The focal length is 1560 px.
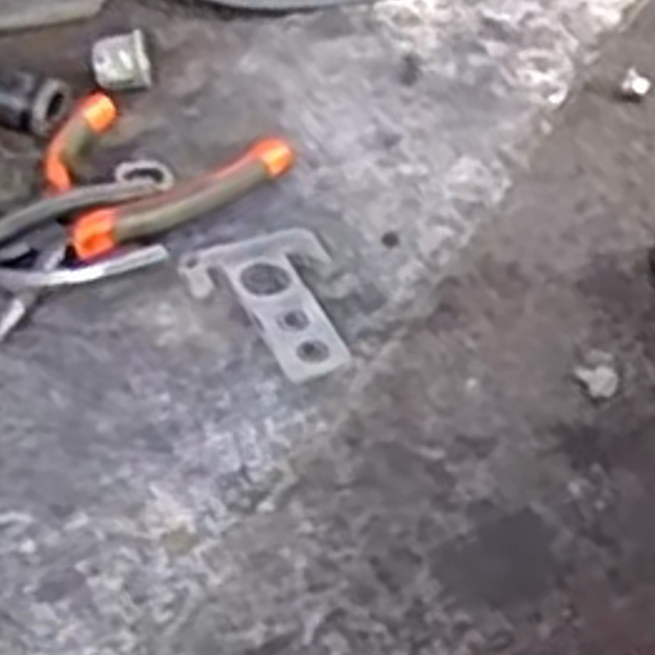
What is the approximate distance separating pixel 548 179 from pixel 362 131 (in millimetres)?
88

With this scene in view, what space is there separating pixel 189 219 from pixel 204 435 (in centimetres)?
10.7

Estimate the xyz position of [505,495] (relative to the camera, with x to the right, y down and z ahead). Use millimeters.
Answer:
(64, 60, 562)

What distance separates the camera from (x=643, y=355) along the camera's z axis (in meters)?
0.620

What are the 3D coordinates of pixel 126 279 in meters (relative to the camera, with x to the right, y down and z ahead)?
(-0.078, -0.019, 0.615)

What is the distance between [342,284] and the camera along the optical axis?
2.087 ft

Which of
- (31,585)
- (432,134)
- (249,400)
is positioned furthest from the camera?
(432,134)

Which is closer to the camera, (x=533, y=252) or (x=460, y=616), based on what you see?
(x=460, y=616)

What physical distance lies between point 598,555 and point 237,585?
0.409ft

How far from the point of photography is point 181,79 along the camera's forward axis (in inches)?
29.09

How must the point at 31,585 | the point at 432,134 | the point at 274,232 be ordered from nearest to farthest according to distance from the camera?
the point at 31,585 < the point at 274,232 < the point at 432,134

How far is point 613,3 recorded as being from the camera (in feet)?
2.672

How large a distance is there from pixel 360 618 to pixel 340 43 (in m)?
0.343

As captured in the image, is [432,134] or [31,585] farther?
[432,134]

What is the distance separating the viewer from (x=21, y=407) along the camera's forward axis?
1.891ft

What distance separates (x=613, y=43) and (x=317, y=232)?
228mm

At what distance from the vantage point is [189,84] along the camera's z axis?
73.8 centimetres

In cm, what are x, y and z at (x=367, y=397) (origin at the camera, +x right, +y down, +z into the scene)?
(1.5, 2.6, 59.3)

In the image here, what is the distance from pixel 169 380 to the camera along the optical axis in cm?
59.0

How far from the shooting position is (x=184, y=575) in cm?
52.7

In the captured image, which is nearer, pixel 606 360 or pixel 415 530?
pixel 415 530

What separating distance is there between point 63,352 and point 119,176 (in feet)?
0.316

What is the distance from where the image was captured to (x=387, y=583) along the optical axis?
531 millimetres
